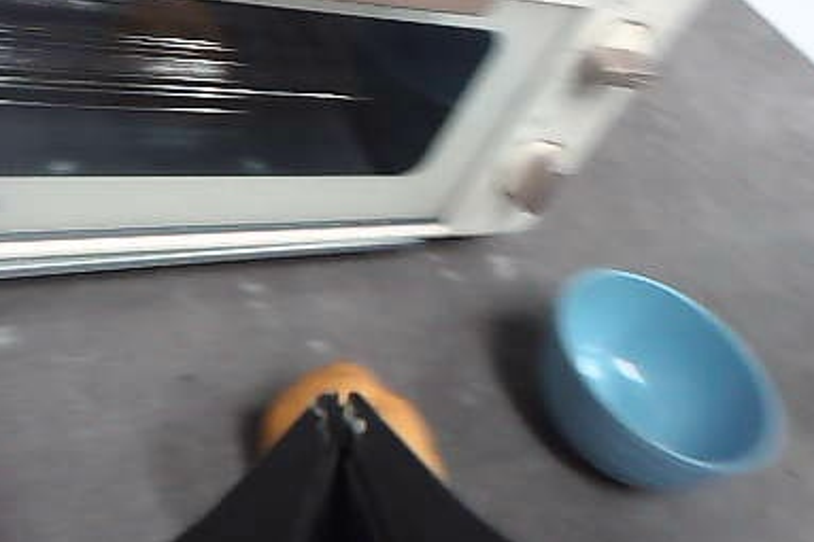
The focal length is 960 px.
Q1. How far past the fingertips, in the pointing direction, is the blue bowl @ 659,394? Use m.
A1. 0.352 m

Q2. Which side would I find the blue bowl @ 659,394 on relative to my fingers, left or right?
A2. right

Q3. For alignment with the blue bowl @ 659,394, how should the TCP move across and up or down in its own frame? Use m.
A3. 0.172 m right / 0.194 m down

